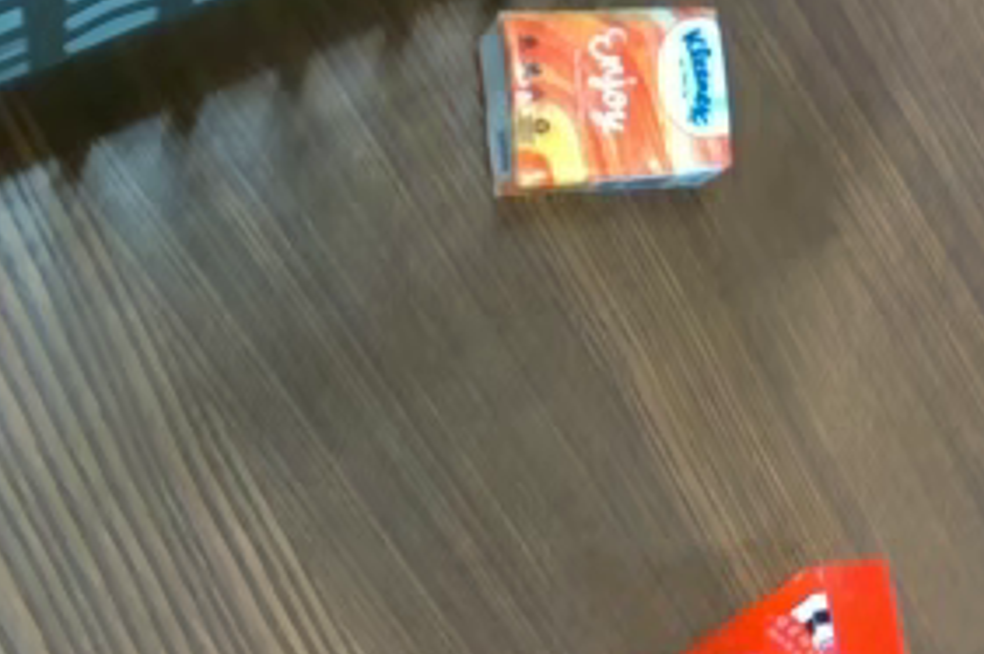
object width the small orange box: 5.2 cm.
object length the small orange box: 7.6 cm.
